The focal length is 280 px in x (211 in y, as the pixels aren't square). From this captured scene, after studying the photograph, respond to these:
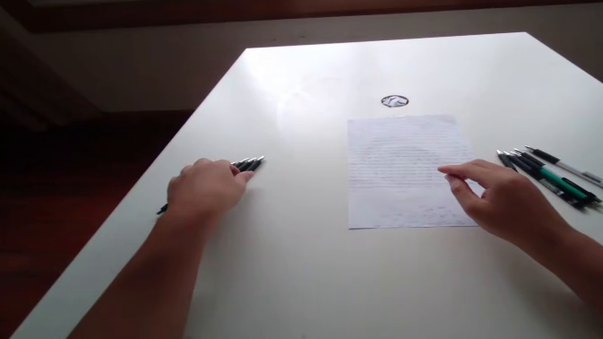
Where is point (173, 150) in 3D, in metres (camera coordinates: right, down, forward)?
(-0.244, -0.052, 0.588)

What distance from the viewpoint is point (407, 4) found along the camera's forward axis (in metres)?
1.106

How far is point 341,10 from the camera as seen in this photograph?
1.198m

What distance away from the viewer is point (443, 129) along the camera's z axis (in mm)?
479

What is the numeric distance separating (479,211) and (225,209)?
284 millimetres

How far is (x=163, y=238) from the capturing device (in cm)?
32.5

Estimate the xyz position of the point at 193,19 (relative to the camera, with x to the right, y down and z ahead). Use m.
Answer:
(-0.505, -0.942, 1.338)

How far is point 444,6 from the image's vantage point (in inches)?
42.97

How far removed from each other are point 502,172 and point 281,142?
37.1cm

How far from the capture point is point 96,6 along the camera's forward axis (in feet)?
4.365

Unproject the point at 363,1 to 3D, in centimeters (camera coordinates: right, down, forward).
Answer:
(26.7, -97.8, 112.3)

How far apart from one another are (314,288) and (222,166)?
0.793 feet

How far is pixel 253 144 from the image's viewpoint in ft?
1.792

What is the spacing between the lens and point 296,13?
4.106 feet

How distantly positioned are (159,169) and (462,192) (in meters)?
0.508

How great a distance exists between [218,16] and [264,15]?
213 millimetres

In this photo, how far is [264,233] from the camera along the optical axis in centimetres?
39.4
